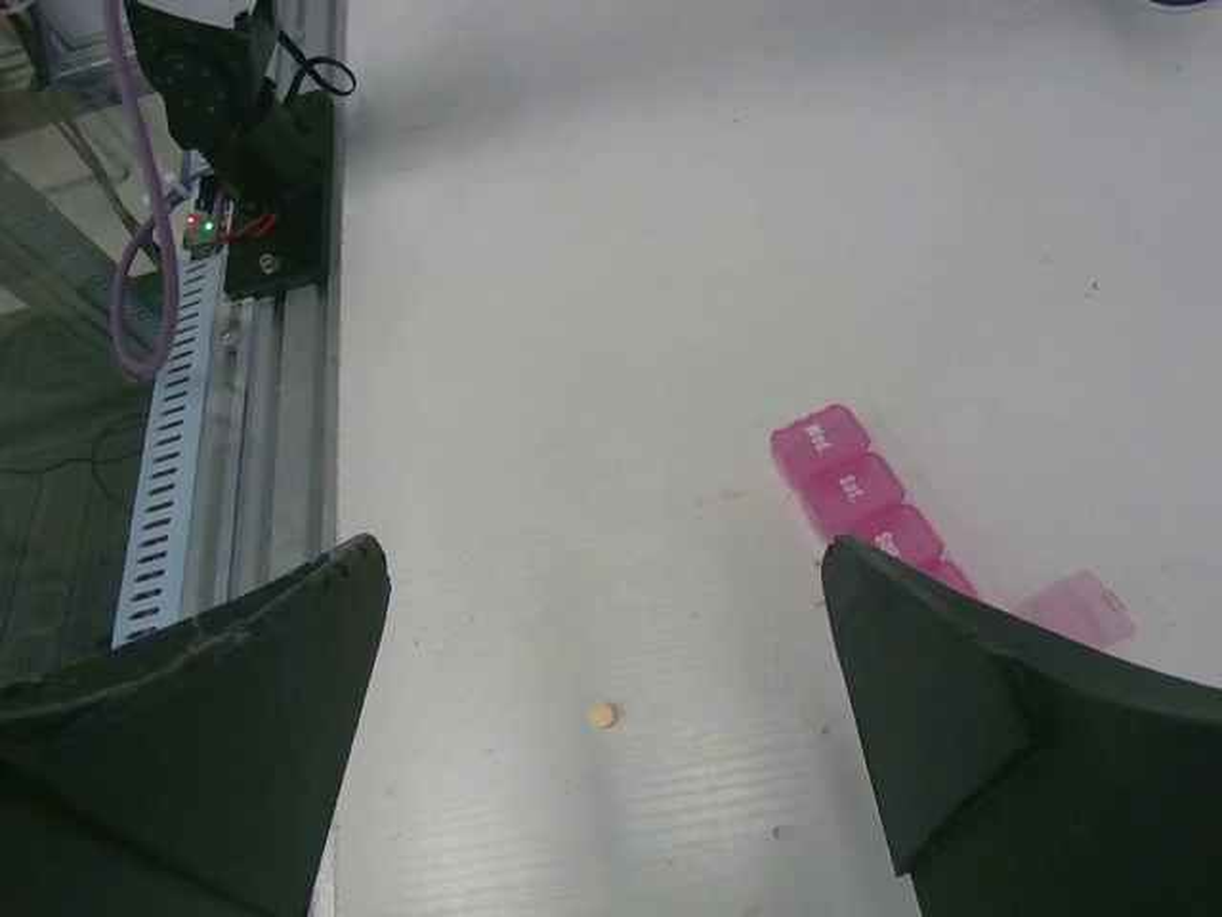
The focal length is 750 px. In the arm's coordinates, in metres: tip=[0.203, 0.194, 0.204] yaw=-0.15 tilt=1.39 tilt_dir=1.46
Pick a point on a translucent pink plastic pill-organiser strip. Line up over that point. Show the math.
Translucent pink plastic pill-organiser strip: at (850, 495)
Going straight down, the gripper lands at: (692, 720)
Offset right in the picture ≈ 0.075 m
Offset up in the picture ≈ 0.088 m
Picture right, in the arm's axes = (cos(yaw), sin(yaw)) = (cos(-0.15), sin(-0.15)) = (0.989, -0.149)
Picture up, in the arm's axes = (-sin(yaw), cos(yaw)) = (0.149, 0.989)
Move = offset right × picture right + offset up × picture up = 0.075 × (0.989, -0.149) + 0.088 × (0.149, 0.989) = (0.087, 0.076) m
Goal = tip + move = (0.203, 0.194) + (0.087, 0.076) = (0.290, 0.270) m
Distance to move = √(0.087² + 0.076²) = 0.116 m
Lined up already (within 0.02 m)? 0.116 ≥ 0.02, so no
